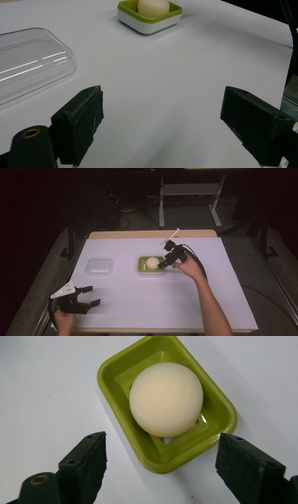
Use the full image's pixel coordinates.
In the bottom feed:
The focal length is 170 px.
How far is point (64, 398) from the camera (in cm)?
21.8
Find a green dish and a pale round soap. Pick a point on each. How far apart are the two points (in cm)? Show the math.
Green dish: at (223, 416), depth ≈ 15.1 cm
Pale round soap: at (166, 398), depth ≈ 14.1 cm
Gap across the image ≈ 5.4 cm
Depth gap = 15.1 − 14.1 = 1.0 cm
Straight-line distance = √(gap across the image² + depth gap²) = √(5.4² + 1.0²) = 5.5 cm
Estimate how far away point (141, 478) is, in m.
0.175
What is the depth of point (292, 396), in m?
0.169
